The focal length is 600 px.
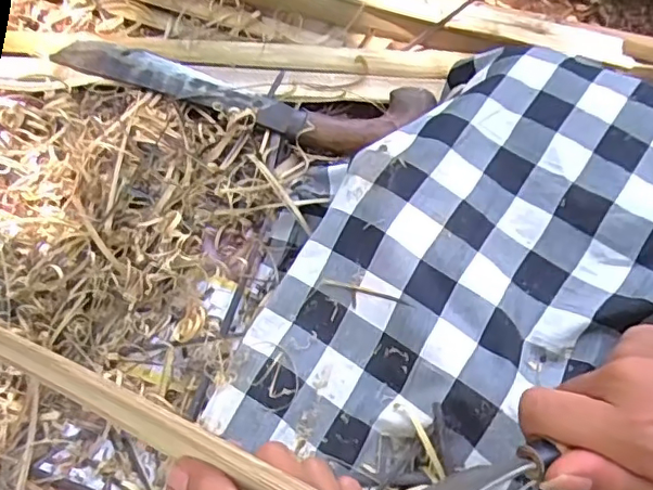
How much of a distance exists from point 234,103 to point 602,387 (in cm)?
43.7

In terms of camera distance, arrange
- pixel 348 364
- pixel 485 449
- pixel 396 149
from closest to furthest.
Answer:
1. pixel 485 449
2. pixel 348 364
3. pixel 396 149

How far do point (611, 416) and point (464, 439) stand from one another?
138 millimetres

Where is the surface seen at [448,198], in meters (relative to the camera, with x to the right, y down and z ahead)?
(0.087, -0.033, 0.431)

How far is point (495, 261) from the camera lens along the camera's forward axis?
0.418 m

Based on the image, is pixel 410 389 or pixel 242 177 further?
pixel 242 177

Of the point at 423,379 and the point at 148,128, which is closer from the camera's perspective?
the point at 423,379

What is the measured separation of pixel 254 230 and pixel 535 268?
0.254m

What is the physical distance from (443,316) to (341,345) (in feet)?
0.238

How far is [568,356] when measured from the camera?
388 mm

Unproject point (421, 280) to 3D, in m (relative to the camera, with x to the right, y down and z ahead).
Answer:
(0.064, 0.024, 0.405)

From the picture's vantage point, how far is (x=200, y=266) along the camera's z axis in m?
0.511

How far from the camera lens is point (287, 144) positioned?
22.84 inches

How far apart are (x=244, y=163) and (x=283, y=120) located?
63 mm

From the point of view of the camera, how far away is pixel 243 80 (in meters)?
0.601

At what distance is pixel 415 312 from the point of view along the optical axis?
39.4 cm

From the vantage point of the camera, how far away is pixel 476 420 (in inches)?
14.44

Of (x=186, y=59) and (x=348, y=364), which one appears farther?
(x=186, y=59)

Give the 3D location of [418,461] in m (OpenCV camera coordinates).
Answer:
(0.056, 0.133, 0.372)

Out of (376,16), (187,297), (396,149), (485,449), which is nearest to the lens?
(485,449)

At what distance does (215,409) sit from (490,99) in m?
0.306

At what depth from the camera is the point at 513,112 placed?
46.5cm

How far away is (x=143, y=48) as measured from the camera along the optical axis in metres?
0.616
